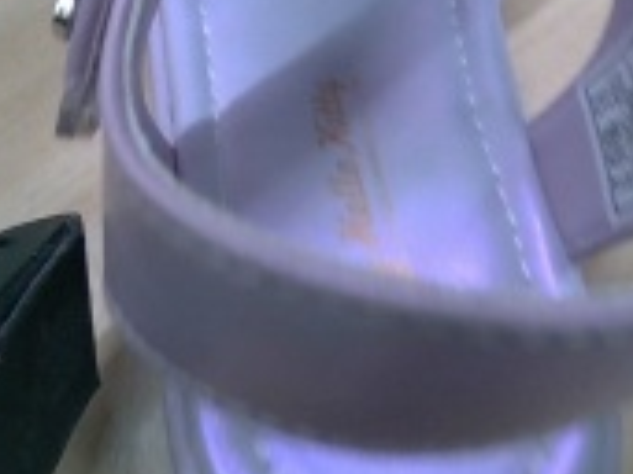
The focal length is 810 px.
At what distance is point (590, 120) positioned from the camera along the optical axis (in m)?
0.090

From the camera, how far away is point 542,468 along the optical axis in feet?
0.317

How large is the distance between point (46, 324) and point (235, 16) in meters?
0.053

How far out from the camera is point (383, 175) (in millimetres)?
99

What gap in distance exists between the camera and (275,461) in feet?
0.317

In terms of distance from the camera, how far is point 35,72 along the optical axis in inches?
5.25

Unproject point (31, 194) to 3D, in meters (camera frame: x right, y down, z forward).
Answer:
(-0.043, -0.007, 0.122)

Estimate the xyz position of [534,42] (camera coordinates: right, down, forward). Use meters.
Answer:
(0.038, -0.034, 0.140)

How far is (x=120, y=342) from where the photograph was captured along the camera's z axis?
0.338 ft

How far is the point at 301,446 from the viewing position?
0.097 meters

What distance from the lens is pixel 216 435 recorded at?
9.8 centimetres

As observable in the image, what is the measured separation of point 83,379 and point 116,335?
1.6 centimetres

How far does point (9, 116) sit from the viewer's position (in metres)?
0.129

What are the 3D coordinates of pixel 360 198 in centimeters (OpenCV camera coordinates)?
(0.5, -0.5, 9.8)
